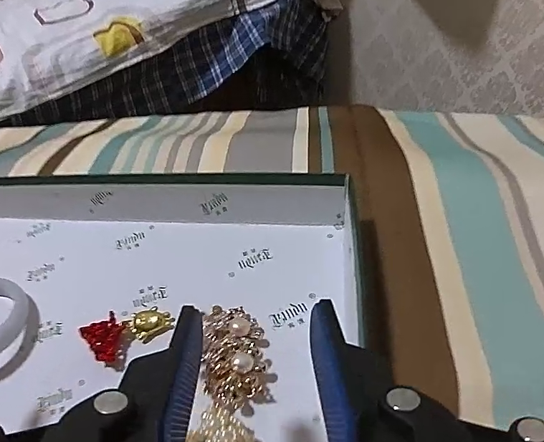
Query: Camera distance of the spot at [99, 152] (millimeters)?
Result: 327 millimeters.
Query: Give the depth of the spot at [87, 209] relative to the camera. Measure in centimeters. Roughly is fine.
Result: 27 centimeters.
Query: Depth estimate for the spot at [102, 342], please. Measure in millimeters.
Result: 189 millimeters.
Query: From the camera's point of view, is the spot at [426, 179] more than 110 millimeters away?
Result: Yes.
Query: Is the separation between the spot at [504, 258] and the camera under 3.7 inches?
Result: No.
